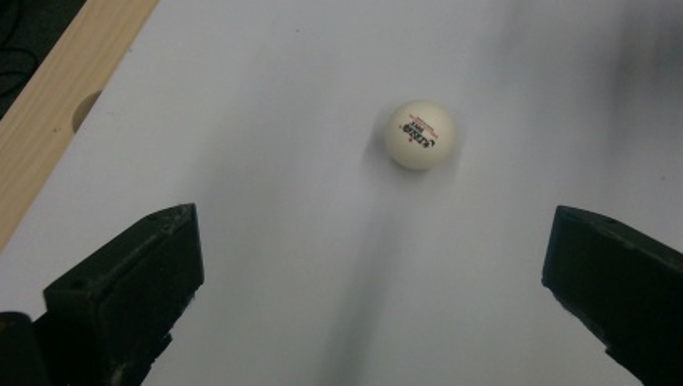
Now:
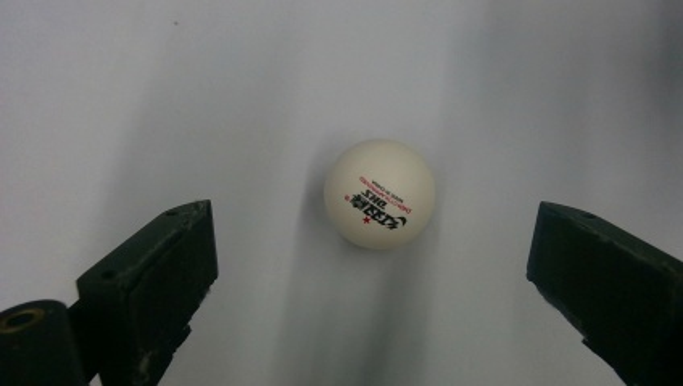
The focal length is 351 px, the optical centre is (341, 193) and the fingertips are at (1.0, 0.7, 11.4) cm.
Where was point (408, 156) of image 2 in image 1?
[440, 110]
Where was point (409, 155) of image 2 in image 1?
[441, 110]
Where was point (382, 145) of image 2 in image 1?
[424, 101]
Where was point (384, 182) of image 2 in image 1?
[423, 118]
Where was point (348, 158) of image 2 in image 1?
[403, 107]
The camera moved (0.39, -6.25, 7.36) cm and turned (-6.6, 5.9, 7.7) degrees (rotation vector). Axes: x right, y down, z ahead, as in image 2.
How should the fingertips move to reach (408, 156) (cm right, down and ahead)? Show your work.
Match in image 1: (440, 110)
Lens distortion: small
Corrected for the turn = (440, 110) rotated by (6.6, -5.9, -7.7) degrees = (390, 58)
Parallax in y = 58 - 156 = -98 px
Pixels from centre = 58 - 193 = -135 px
Depth = (focal length * move down - pixels from centre * move ahead) / parallax = (351 * (-6.25) - (-135) * 7.36) / (-98) = (-2193.75 - (-993.6)) / (-98) = -1200.15 / (-98) = 12.2 cm
Right of the camera = (x - centre x) * depth / focal length = (408 - 341) * 12.2 / 351 = 2.3 cm
Down from the camera = (y - centre y) * depth / focal length = (156 - 193) * 12.2 / 351 = -1.3 cm
Offset = (right, down, depth) - fingertips = (2.3, -1.3, 12.2) - (1.0, 0.7, 11.4) = (1.3, -2.0, 0.8) cm
Would the fingertips close on that exact spot? maybe
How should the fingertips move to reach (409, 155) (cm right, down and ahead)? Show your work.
Match in image 1: (441, 110)
Lens distortion: small
Corrected for the turn = (441, 110) rotated by (6.6, -5.9, -7.7) degrees = (391, 58)
Parallax in y = 58 - 155 = -97 px
Pixels from centre = 58 - 193 = -135 px
Depth = (focal length * move down - pixels from centre * move ahead) / parallax = (351 * (-6.25) - (-135) * 7.36) / (-97) = (-2193.75 - (-993.6)) / (-97) = -1200.15 / (-97) = 12.4 cm
Right of the camera = (x - centre x) * depth / focal length = (409 - 341) * 12.4 / 351 = 2.4 cm
Down from the camera = (y - centre y) * depth / focal length = (155 - 193) * 12.4 / 351 = -1.3 cm
Offset = (right, down, depth) - fingertips = (2.4, -1.3, 12.4) - (1.0, 0.7, 11.4) = (1.4, -2.0, 1.0) cm
Would the fingertips close on that exact spot? no
